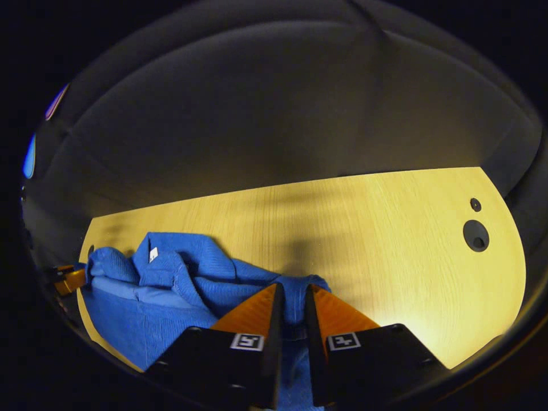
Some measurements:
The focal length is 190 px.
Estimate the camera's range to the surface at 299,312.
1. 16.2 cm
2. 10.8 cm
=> 2.
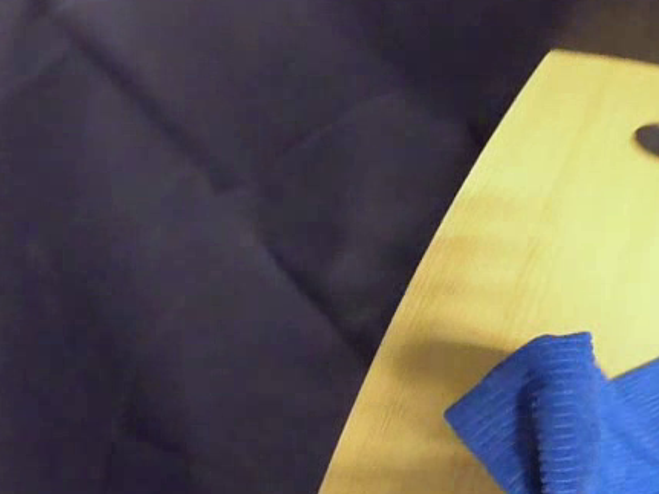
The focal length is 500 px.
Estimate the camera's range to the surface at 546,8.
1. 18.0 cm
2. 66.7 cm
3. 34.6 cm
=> 3.
